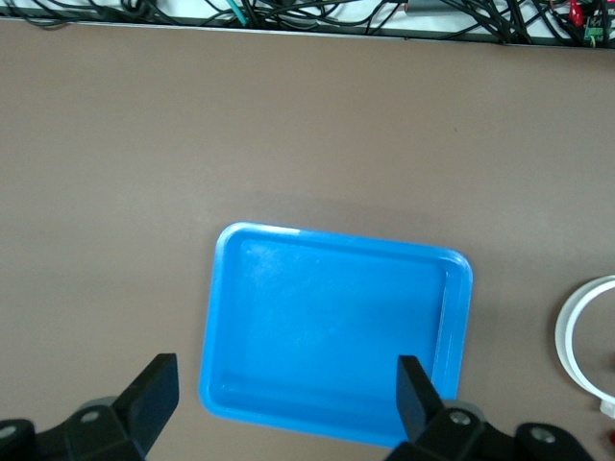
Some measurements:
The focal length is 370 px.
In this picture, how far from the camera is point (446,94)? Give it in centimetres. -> 49.9 centimetres
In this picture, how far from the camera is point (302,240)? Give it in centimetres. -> 49.7 centimetres
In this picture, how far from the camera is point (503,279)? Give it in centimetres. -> 49.6 centimetres
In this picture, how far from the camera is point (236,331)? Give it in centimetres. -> 52.2 centimetres
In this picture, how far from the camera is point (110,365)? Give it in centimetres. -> 53.7 centimetres
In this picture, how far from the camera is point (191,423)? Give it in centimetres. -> 52.9 centimetres
